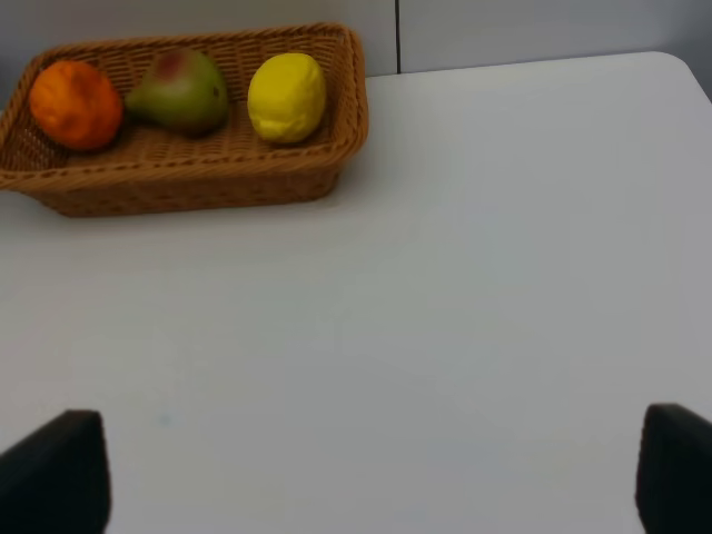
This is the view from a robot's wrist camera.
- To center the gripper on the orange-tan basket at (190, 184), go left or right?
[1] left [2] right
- 1
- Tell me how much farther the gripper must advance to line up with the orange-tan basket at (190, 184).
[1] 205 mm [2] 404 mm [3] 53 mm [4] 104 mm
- 2
